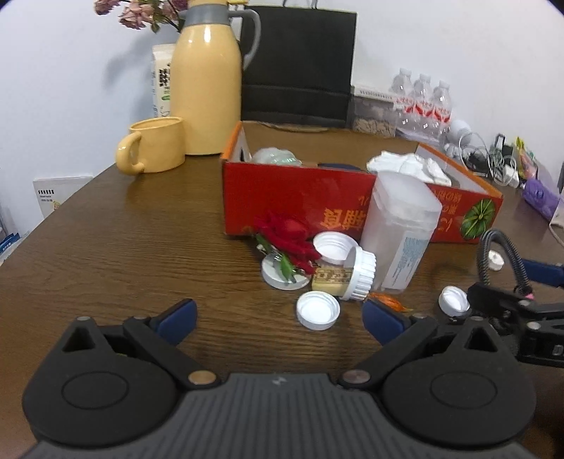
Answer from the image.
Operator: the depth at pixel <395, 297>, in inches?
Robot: 7.8 inches
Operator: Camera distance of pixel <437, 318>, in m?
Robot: 0.180 meters
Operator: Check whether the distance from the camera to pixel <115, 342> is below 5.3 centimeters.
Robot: No
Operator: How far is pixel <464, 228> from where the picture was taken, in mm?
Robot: 257 millimeters
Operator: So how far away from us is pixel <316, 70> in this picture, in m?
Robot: 0.491 meters
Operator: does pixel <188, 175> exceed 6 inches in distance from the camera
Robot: Yes
